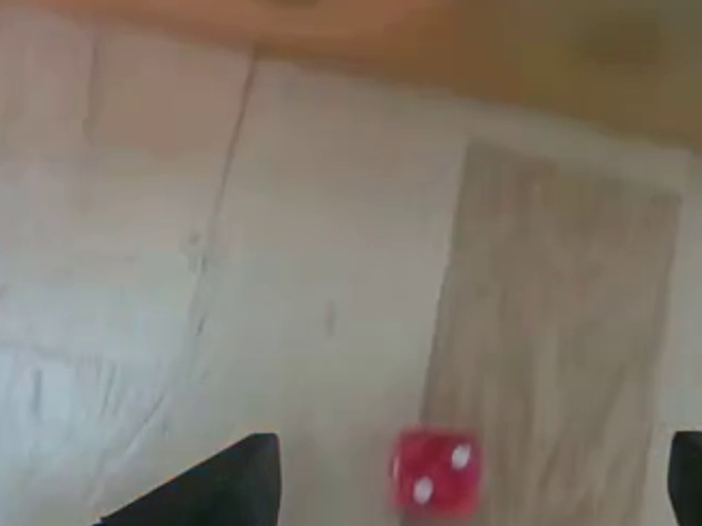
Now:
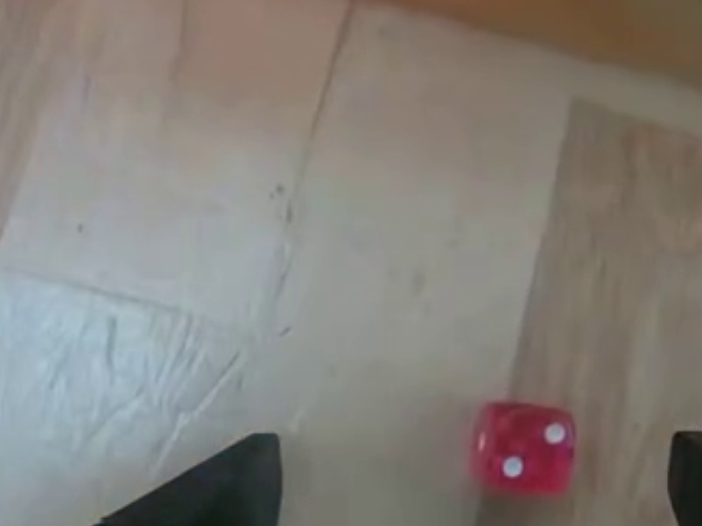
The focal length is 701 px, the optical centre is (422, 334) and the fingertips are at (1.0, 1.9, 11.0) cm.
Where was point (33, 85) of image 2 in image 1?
out of view
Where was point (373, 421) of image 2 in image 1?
[295, 453]
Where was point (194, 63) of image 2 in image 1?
[104, 123]
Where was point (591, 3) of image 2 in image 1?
[477, 56]
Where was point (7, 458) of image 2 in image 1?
out of view
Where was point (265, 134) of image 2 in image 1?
[178, 187]
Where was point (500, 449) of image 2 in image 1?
[412, 474]
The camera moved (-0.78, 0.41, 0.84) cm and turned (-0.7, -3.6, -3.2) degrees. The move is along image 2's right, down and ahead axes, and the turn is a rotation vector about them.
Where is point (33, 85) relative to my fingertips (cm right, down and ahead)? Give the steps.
Match in image 1: out of view, so can't triangulate
Depth by eye ≈ 11.6 cm
Right of the camera = (x - centre x) · depth / focal length = (33 - 422) · 11.6 / 701 = -6.4 cm
Down from the camera = (y - centre y) · depth / focal length = (85 - 334) · 11.6 / 701 = -4.1 cm
From the fingertips = (right, down, depth) - fingertips = (-6.4, -4.1, 11.6) - (1.0, 1.9, 11.0) = (-7.4, -6.0, 0.6) cm
Would closing now pinch that exact spot? no
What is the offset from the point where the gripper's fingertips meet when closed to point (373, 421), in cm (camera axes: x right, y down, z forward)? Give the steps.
Match in image 1: (295, 453)
Lens distortion: small
Corrected for the turn = (295, 453) rotated by (0.7, 3.6, 3.2) degrees = (334, 437)
Parallax in x = 334 - 373 = -39 px
Pixels from centre = 334 - 422 = -88 px
Depth = (focal length · move right - pixels from centre · move ahead) / parallax = (701 · (-0.78) - (-88) · 0.84) / (-39) = (-546.78 - (-73.92)) / (-39) = -472.86 / (-39) = 12.1 cm
Right of the camera = (x - centre x) · depth / focal length = (373 - 422) · 12.1 / 701 = -0.8 cm
Down from the camera = (y - centre y) · depth / focal length = (421 - 334) · 12.1 / 701 = 1.5 cm
From the fingertips = (right, down, depth) - fingertips = (-0.8, 1.5, 12.1) - (1.0, 1.9, 11.0) = (-1.8, -0.4, 1.1) cm
Would closing now pinch that exact spot? maybe
